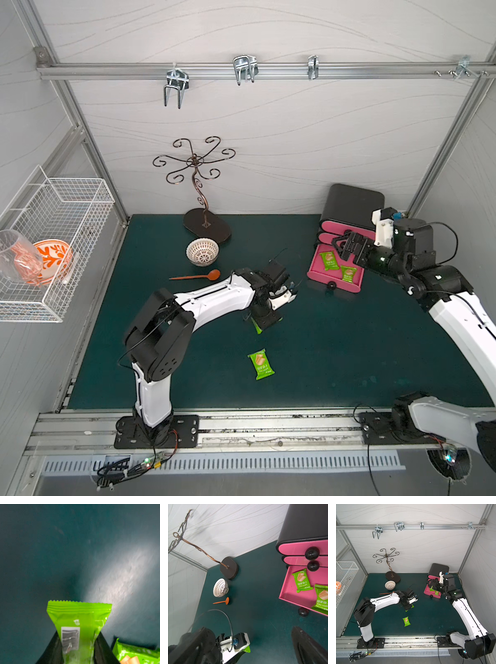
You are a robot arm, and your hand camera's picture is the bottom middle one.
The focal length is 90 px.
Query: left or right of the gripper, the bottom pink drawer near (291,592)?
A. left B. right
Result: B.
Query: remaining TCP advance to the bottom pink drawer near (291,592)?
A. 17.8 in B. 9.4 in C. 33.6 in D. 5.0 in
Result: B.
